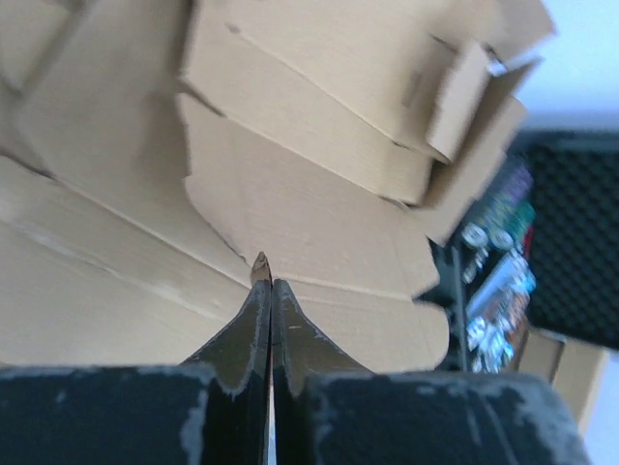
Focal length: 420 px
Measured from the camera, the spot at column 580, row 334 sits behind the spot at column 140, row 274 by forty-five centimetres.
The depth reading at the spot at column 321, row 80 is twenty-nine centimetres.
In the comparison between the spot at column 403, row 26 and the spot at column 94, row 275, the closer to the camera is the spot at column 94, row 275.
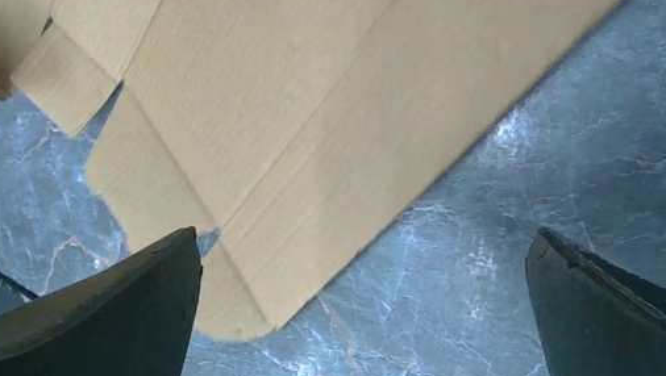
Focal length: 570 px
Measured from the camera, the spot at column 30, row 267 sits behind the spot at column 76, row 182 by five centimetres.
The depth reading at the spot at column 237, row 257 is twenty-five centimetres.
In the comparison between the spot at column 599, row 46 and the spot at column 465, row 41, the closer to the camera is the spot at column 599, row 46.
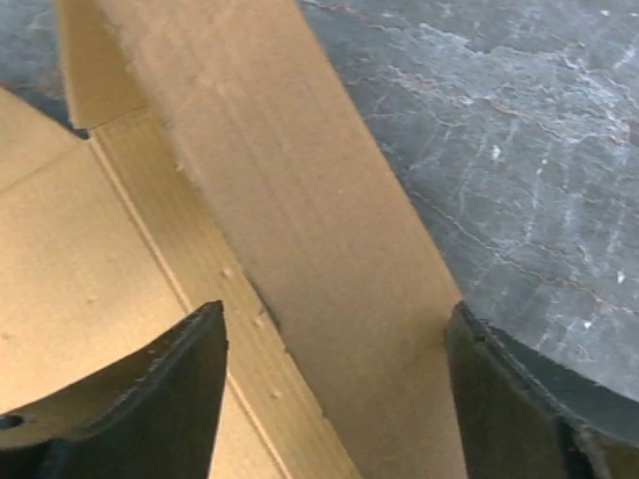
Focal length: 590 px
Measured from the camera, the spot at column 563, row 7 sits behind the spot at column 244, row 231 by ten centimetres.
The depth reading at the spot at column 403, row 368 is fourteen centimetres.
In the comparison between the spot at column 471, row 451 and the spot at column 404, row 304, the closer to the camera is the spot at column 471, row 451.
